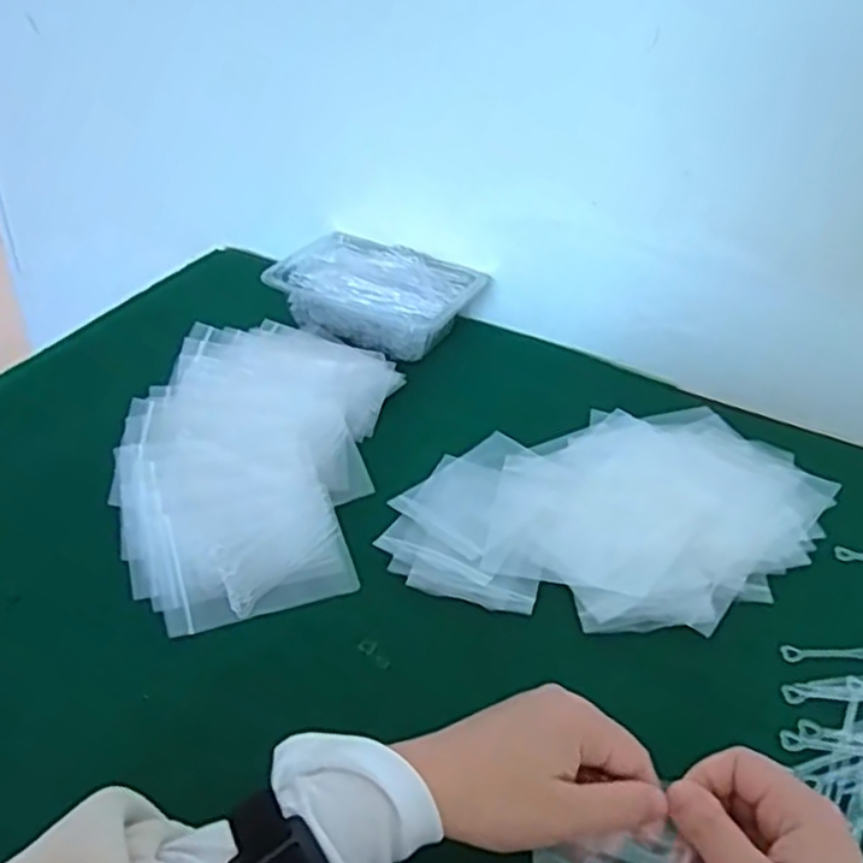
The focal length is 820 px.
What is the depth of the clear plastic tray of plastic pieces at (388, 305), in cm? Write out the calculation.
Endpoints: (271, 266), (452, 326)
Actual size: about 18.0 cm
Size in the image = sqrt((452 - 271)^2 + (326 - 266)^2) = 191 px
Depth = focal length * actual size / size in the image = 820 * 18.0 / 191 = 77.3 cm
